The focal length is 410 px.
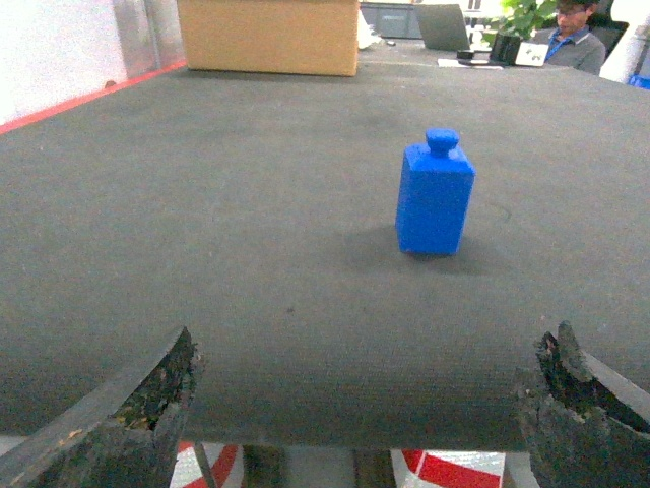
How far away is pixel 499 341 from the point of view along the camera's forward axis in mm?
254

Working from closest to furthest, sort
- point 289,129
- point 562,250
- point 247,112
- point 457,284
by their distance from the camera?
point 457,284
point 562,250
point 289,129
point 247,112

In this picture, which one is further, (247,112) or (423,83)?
(423,83)

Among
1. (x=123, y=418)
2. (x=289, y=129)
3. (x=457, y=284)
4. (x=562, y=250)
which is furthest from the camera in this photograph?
(x=289, y=129)

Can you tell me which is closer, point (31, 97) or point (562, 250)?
point (562, 250)

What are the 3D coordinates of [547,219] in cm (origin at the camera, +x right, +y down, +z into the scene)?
(20.2, -3.4, 38.9)

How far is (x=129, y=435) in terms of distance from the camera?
0.07 metres

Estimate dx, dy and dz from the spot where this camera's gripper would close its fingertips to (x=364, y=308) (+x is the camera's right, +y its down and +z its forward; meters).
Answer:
(0.011, 0.013, 0.171)

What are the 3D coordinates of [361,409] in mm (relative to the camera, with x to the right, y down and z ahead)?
(15, 88, 235)

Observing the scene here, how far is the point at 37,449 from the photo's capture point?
6.2 cm

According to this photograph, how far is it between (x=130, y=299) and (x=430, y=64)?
142.8cm

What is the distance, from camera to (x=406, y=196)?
1.006 feet

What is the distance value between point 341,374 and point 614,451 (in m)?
0.17

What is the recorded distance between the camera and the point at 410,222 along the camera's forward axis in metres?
0.32

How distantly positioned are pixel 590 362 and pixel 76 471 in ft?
0.32

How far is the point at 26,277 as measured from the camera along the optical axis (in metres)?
0.29

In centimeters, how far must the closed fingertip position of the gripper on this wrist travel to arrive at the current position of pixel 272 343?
15.7

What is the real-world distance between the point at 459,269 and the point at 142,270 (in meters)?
0.23

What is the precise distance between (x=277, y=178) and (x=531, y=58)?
1.44 meters

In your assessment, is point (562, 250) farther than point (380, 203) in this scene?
No

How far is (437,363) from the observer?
0.800ft

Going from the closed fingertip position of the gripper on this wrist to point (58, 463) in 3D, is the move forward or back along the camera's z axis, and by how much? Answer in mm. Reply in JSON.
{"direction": "back", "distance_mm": 40}

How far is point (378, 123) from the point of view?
68.1 cm

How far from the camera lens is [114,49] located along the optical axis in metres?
0.92

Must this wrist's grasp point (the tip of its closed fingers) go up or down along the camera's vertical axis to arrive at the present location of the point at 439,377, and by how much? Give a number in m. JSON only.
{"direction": "down", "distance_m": 0.049}

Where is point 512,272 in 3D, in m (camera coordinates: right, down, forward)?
(0.134, 0.014, 0.309)

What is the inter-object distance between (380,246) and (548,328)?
13.6cm
